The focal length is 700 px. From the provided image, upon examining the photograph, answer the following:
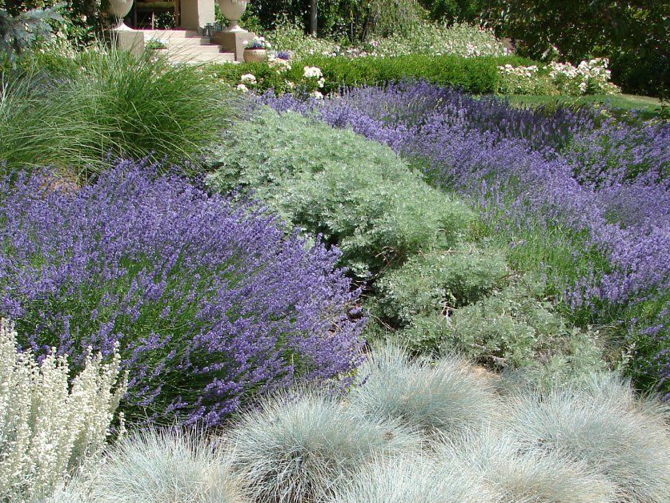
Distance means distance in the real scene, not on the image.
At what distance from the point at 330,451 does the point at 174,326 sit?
79 cm

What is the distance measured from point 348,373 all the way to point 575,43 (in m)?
5.96

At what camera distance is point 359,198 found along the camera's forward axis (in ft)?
14.0

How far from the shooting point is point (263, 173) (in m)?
4.74

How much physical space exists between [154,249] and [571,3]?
571cm

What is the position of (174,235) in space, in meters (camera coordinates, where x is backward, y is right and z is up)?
(-3.21, -0.75, 0.07)

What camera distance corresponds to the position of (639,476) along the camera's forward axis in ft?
9.24

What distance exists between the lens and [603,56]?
26.1 feet

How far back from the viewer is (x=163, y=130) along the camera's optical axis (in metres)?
5.15

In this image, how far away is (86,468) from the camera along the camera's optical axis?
2.24 metres

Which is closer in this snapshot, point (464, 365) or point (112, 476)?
point (112, 476)

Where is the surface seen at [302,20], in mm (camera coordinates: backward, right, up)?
(-20572, -977, 6838)

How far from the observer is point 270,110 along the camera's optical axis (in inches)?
225

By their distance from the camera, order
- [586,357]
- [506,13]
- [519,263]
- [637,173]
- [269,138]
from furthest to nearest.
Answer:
[506,13], [637,173], [269,138], [519,263], [586,357]

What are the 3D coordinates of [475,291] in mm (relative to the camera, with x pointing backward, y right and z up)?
(-3957, 790, -224)

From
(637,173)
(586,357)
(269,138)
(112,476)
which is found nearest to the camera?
(112,476)

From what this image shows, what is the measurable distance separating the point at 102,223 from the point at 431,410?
1.76 meters

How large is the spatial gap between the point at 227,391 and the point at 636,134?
5253mm

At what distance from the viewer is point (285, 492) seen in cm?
252

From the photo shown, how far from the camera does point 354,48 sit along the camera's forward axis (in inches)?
725

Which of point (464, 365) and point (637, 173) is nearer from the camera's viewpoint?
point (464, 365)

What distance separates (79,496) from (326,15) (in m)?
19.6

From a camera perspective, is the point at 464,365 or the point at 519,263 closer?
the point at 464,365
